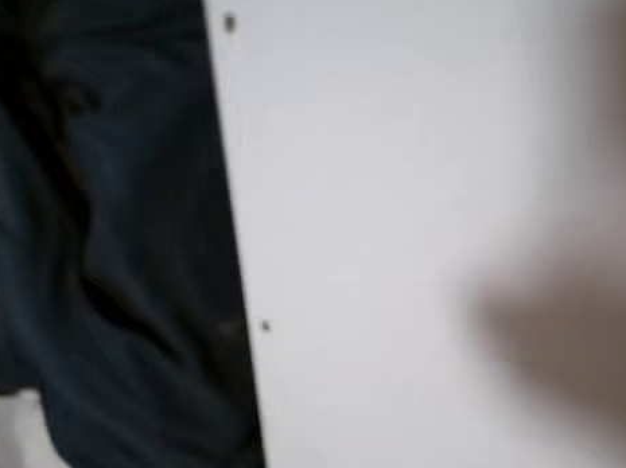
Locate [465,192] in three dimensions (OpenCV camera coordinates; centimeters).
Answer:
(4.8, -1.3, 14.5)

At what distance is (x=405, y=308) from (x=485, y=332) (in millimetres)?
35

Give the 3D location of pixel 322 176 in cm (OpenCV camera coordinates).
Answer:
(0.4, -2.4, 19.8)

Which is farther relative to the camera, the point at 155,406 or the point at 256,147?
the point at 155,406

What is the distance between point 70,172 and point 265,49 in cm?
37.7

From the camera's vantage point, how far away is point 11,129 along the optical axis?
51.8 centimetres

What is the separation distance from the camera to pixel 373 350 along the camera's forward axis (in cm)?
20.3

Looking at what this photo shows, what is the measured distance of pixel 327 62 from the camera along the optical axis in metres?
0.177

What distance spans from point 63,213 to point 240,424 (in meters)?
0.292

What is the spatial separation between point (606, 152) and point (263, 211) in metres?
0.165

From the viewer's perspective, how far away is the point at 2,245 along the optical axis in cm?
56.7

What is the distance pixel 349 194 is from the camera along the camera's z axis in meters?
0.188

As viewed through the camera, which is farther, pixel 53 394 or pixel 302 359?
pixel 53 394

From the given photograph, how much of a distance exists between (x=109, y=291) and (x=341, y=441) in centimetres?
29.8

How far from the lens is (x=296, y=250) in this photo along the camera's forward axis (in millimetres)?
230

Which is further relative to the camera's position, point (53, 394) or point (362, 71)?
point (53, 394)

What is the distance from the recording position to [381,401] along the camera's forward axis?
208mm

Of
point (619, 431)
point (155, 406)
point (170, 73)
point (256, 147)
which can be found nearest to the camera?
point (619, 431)

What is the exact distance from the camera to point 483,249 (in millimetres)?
146

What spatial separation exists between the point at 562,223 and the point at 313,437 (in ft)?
0.672

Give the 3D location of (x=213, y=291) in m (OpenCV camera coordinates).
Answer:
(-0.090, 0.052, 0.423)

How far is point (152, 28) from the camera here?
34.3 cm

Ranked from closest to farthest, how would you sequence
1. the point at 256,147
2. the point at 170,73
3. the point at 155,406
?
the point at 256,147 → the point at 170,73 → the point at 155,406
